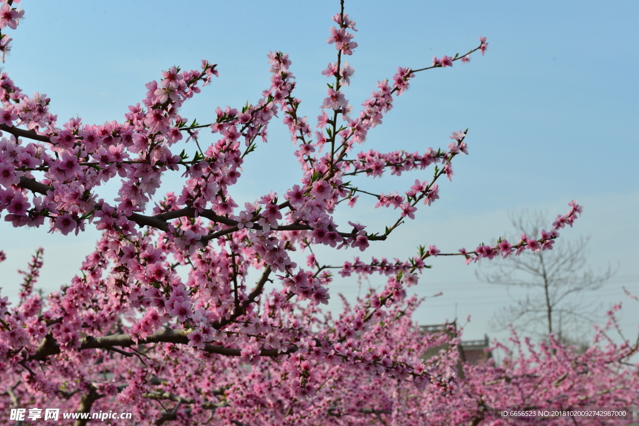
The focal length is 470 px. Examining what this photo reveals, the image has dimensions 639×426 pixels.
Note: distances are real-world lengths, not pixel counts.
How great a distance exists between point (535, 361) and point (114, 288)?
1534 centimetres

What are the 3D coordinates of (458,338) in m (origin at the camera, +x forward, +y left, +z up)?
(12.47, -3.66, -3.30)

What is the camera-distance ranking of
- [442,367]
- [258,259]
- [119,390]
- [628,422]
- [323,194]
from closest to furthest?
1. [323,194]
2. [258,259]
3. [119,390]
4. [442,367]
5. [628,422]

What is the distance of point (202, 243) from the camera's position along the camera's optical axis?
404 centimetres

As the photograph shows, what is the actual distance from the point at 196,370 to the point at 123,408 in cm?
142

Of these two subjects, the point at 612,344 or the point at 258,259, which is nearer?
the point at 258,259

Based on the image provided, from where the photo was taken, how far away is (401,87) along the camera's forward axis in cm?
590

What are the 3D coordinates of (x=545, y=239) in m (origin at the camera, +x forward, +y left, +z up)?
(5.73, -2.73, -0.32)

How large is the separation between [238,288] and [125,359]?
667 centimetres

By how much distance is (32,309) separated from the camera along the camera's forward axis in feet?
20.7

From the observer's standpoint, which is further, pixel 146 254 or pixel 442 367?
pixel 442 367

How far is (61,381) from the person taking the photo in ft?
32.5

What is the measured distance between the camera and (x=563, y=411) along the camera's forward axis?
42.1ft

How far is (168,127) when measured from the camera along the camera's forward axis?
12.8ft

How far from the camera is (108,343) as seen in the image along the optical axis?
5.64 m

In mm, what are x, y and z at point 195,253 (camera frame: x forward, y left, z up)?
(4875, 1276, -418)

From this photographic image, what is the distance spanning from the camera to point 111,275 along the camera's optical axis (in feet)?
14.1

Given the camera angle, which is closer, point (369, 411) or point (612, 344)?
point (369, 411)

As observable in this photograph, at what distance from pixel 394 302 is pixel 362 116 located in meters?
2.28

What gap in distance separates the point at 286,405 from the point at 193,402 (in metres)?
1.87

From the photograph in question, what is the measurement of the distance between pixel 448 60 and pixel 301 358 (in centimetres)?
404

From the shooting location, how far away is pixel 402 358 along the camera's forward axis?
19.7 ft

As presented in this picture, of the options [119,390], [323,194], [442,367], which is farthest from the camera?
[442,367]
